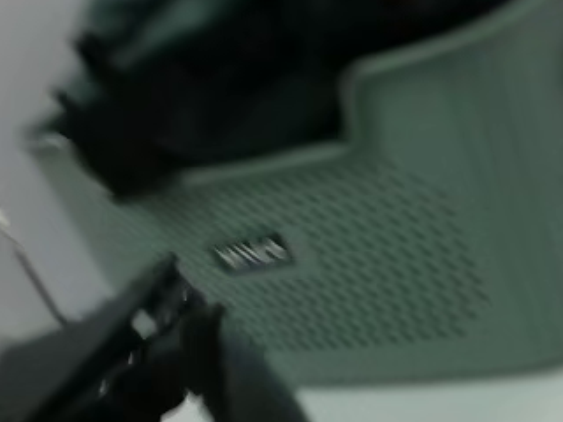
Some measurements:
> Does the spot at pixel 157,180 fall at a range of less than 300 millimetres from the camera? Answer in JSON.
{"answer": false}
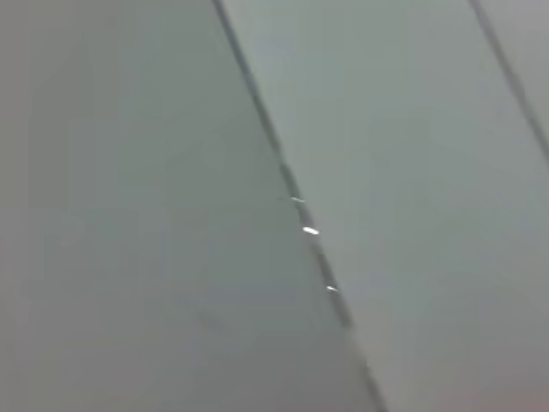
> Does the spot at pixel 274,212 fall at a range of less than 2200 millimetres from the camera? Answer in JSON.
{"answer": true}
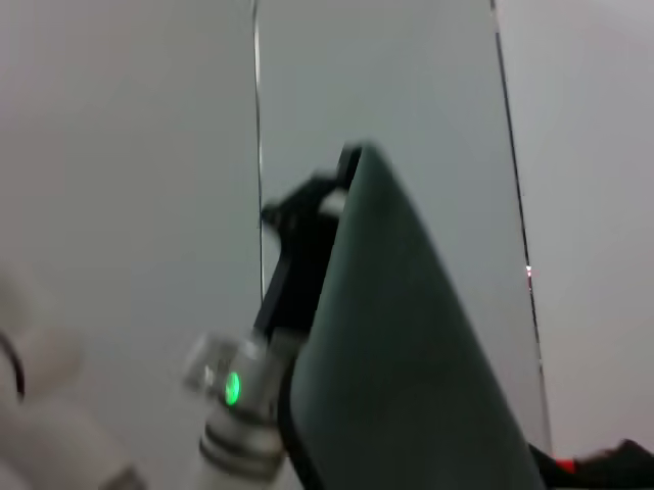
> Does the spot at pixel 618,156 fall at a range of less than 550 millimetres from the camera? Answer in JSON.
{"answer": false}
